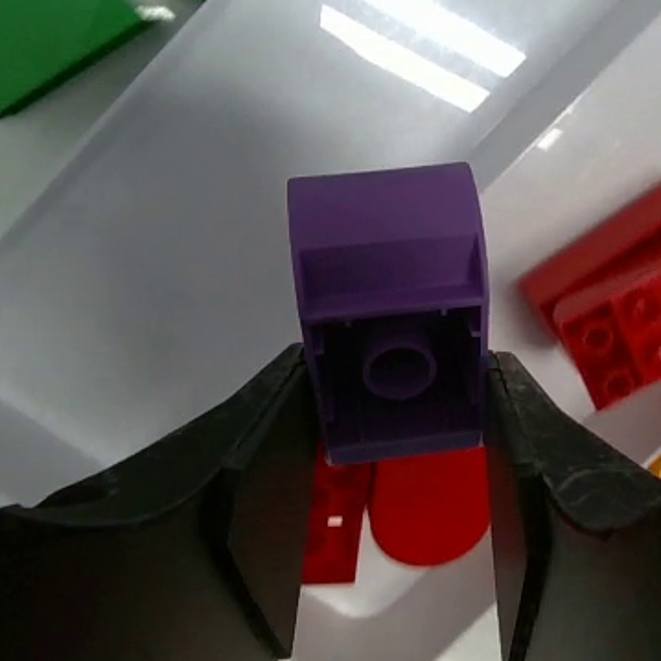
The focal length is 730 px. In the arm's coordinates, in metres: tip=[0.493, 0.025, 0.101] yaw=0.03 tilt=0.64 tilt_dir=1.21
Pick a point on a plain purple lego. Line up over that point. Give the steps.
Plain purple lego: pixel (389, 242)
Spot straight below the gripper: (403, 366)
Gap right in the image ≈ -0.008 m
Gap up in the image ≈ 0.032 m
Image right, in the arm's axes = (cos(yaw), sin(yaw)) = (cos(0.03), sin(0.03)) = (1.000, 0.030)
Image up, in the arm's axes = (-sin(yaw), cos(yaw)) = (-0.030, 1.000)
Move = gap right × image right + gap up × image up = -0.008 × (1.000, 0.030) + 0.032 × (-0.030, 1.000) = (-0.009, 0.032) m
Goal = tip + move = (0.493, 0.025) + (-0.009, 0.032) = (0.484, 0.057) m
Length of the move = √((-0.009)² + 0.032²) = 0.033 m
Lined up before the move (within 0.02 m)? 0.033 ≥ 0.02, so no
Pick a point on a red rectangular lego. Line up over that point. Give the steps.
Red rectangular lego: pixel (634, 328)
Spot straight below the gripper: (403, 366)
Gap right in the image ≈ 0.074 m
Gap up in the image ≈ -0.011 m (measured in the arm's xy plane; from this camera angle, the point appears above the landing spot)
Image right, in the arm's axes = (cos(yaw), sin(yaw)) = (cos(0.03), sin(0.03)) = (1.000, 0.030)
Image up, in the arm's axes = (-sin(yaw), cos(yaw)) = (-0.030, 1.000)
Move = gap right × image right + gap up × image up = 0.074 × (1.000, 0.030) + (-0.011) × (-0.030, 1.000) = (0.074, -0.009) m
Goal = tip + move = (0.493, 0.025) + (0.074, -0.009) = (0.567, 0.016) m
Length of the move = √(0.074² + (-0.009)²) = 0.075 m
Lined up before the move (within 0.02 m)? 0.075 ≥ 0.02, so no
